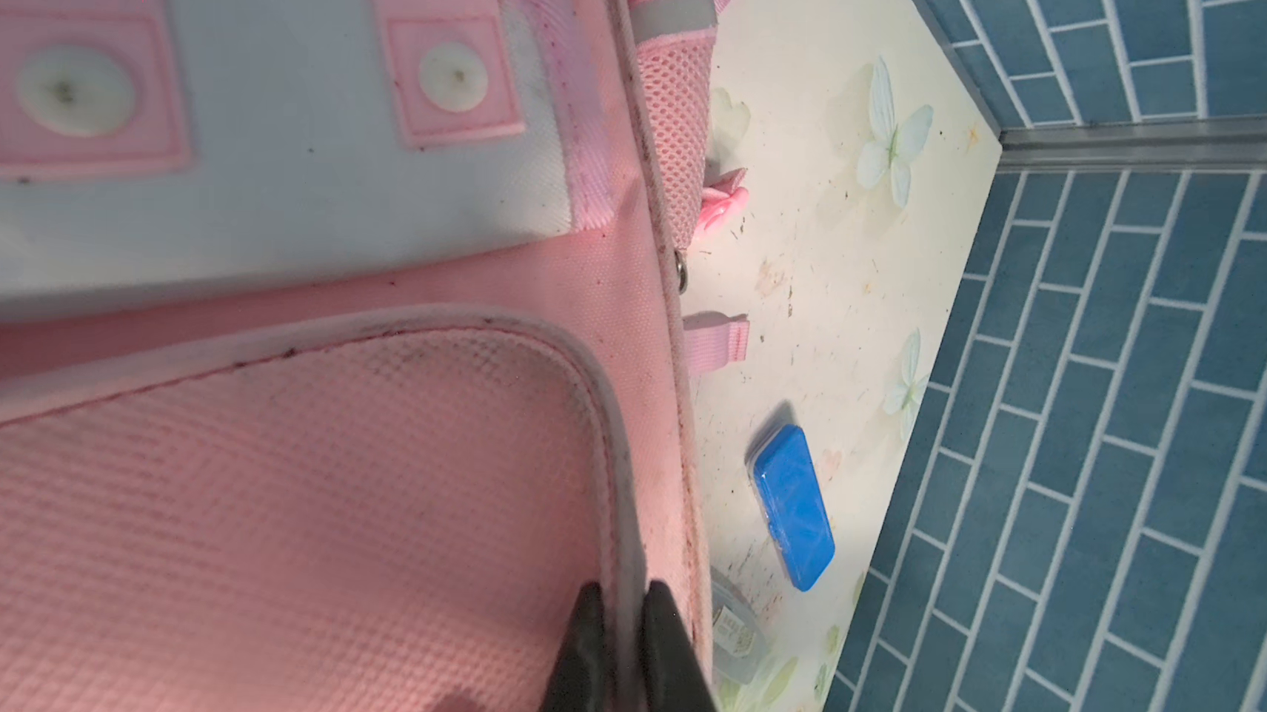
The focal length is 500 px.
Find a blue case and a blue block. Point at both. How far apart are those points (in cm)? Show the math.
Blue case: pixel (785, 477), depth: about 36.2 cm
Blue block: pixel (1121, 468), depth: about 45.4 cm
Offset in the image plane: about 34.0 cm
Depth offset = 45.4 - 36.2 = 9.2 cm
Straight-line distance = sqrt(offset in the image plane^2 + depth offset^2) = sqrt(34.0^2 + 9.2^2) = 35.2 cm
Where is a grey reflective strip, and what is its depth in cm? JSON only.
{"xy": [676, 14], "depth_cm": 19.1}
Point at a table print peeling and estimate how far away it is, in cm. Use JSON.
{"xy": [840, 267], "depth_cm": 38.3}
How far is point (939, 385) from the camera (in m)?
0.577
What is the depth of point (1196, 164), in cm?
45.0
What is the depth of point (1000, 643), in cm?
49.3
